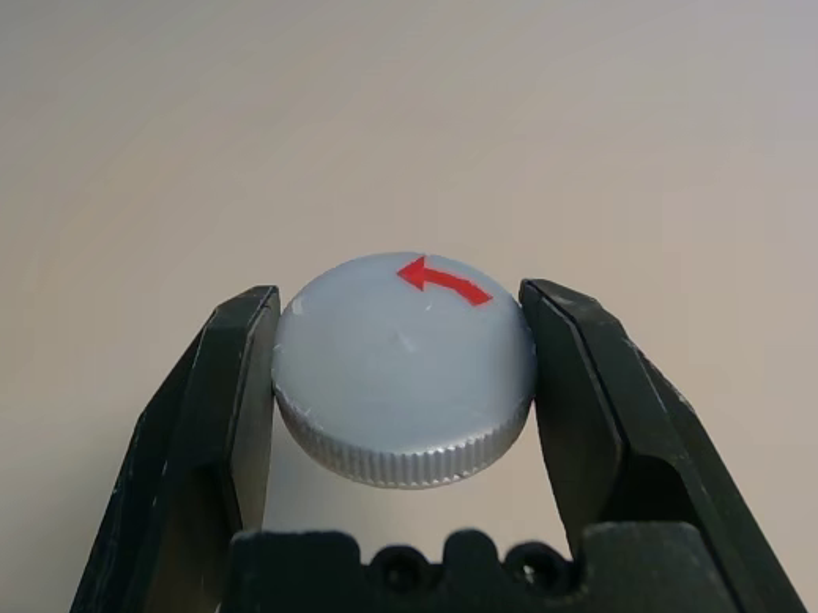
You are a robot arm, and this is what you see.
**Question:** Tell me how wide the cap at (404, 371) is.
[A] 0.029 meters
[B] 0.048 meters
[C] 0.018 meters
[D] 0.079 meters
**Answer:** B

